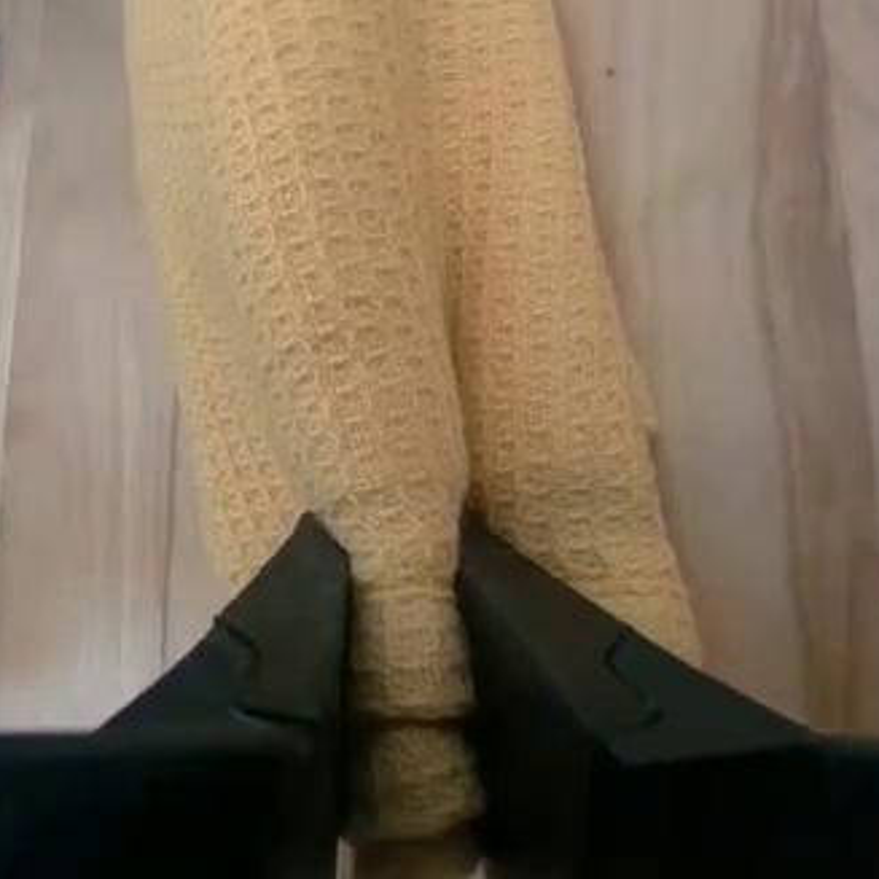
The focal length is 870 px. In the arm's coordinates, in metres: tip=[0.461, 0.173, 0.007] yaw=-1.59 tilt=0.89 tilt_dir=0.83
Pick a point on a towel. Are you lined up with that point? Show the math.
Towel: at (342, 232)
Where the gripper would land if it went straight down: (463, 548)
Offset right in the picture ~ 0.003 m
Offset up in the picture ~ 0.036 m
Picture right, in the arm's axes = (cos(yaw), sin(yaw)) = (cos(-1.59), sin(-1.59)) = (-0.019, -1.000)
Picture up, in the arm's axes = (-sin(yaw), cos(yaw)) = (1.000, -0.019)
Move = offset right * picture right + offset up * picture up = 0.003 * (-0.019, -1.000) + 0.036 * (1.000, -0.019) = (0.036, -0.004) m
Target = tip + move = (0.461, 0.173) + (0.036, -0.004) = (0.497, 0.169) m
Distance to move = sqrt(0.036**2 + (-0.004)**2) = 0.036 m
Lined up (within 0.02 m)? 0.036 >= 0.02, so no
